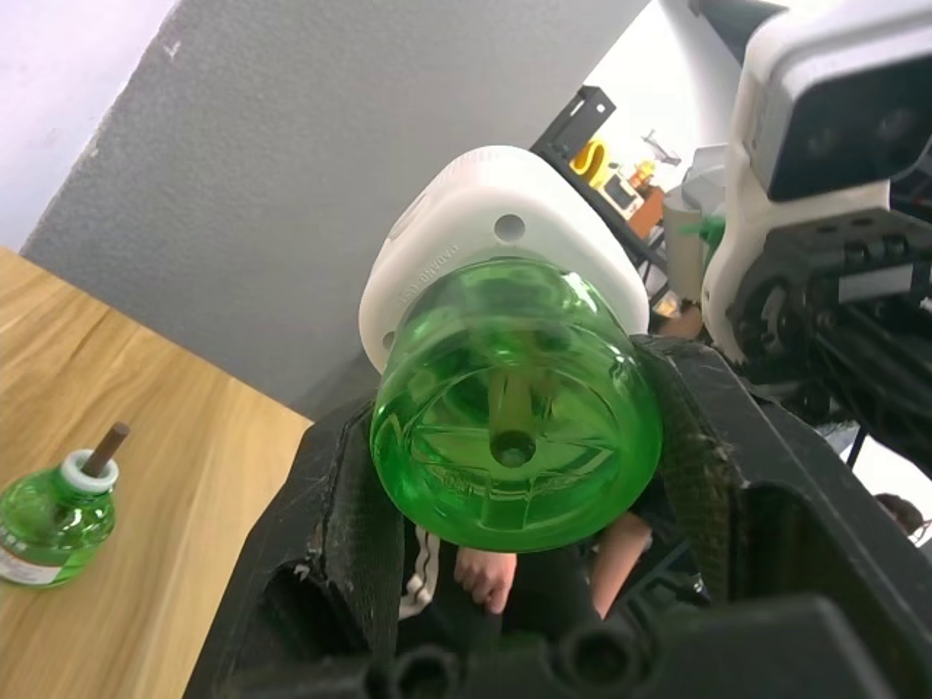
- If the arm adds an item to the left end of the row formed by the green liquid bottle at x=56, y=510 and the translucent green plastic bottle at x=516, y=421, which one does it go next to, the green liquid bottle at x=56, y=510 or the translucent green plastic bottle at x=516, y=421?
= the green liquid bottle
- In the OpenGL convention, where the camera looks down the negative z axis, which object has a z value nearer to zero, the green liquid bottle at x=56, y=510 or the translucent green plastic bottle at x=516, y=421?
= the translucent green plastic bottle
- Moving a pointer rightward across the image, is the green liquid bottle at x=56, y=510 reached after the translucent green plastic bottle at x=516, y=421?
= no
